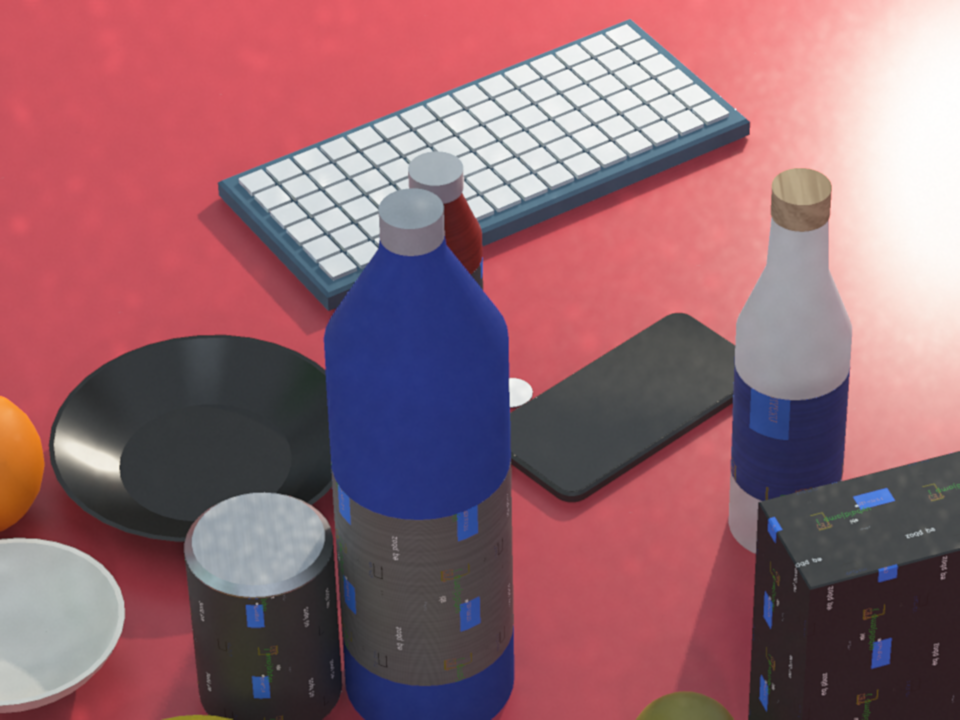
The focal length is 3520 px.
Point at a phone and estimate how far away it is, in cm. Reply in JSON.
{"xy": [623, 407], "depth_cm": 196.7}
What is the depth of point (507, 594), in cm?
176.3
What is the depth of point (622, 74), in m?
2.187
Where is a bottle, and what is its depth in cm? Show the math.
Position in the image: (790, 360)
Opposite edges: (735, 358), (849, 364)
Apparent size = √((849 - 735)² + (364 - 358)²) = 114 px
Physical size ≈ 5.8 cm
Distance = focal length · physical size / apparent size = 3520 · 5.8 / 114 = 179.1 cm
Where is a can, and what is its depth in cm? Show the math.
Position in the image: (264, 609)
Opposite edges: (190, 612), (336, 603)
Apparent size = √((336 - 190)² + (612 - 603)²) = 146 px
Physical size ≈ 7.3 cm
Distance = focal length · physical size / apparent size = 3520 · 7.3 / 146 = 176.0 cm
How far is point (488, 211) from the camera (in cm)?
208.7
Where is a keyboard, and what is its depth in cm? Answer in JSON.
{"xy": [506, 144], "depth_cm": 213.7}
